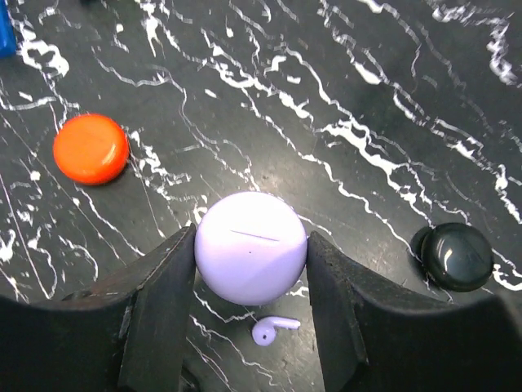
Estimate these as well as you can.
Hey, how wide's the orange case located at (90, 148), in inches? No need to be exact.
About 2 in, judging by the image.
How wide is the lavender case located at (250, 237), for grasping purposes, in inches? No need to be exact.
The lavender case located at (250, 237): about 2 in.
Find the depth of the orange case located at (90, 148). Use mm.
Close to 215 mm.
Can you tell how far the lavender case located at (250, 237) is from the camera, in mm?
Its depth is about 129 mm.
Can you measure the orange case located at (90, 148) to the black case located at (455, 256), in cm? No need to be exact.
Roughly 26 cm in a straight line.
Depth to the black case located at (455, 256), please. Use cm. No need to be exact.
Somewhere near 22 cm.
